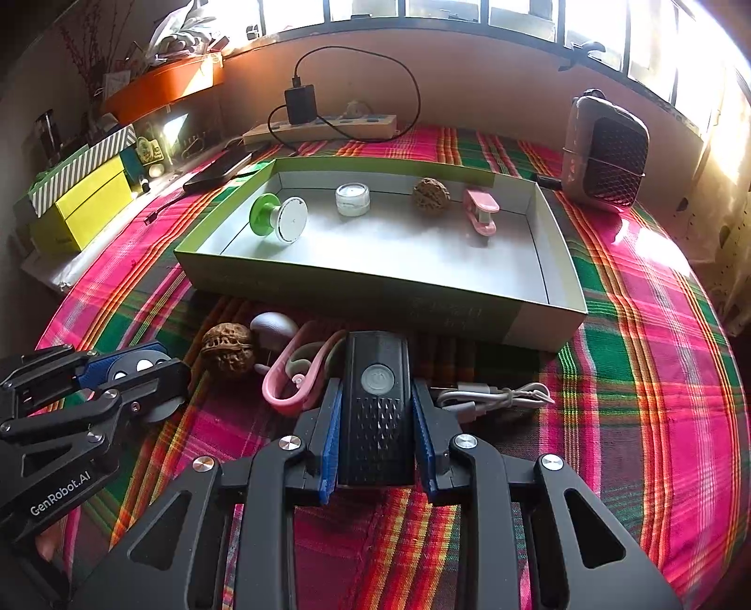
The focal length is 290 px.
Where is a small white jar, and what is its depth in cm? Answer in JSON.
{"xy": [351, 200], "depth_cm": 21.0}
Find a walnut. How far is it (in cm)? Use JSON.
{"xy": [431, 196], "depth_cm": 20.2}
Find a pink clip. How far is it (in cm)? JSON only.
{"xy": [481, 210], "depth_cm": 18.7}
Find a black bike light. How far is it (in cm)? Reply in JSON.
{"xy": [377, 403], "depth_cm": 10.4}
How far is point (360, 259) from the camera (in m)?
0.188
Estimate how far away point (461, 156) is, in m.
0.322
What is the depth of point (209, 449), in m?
0.111
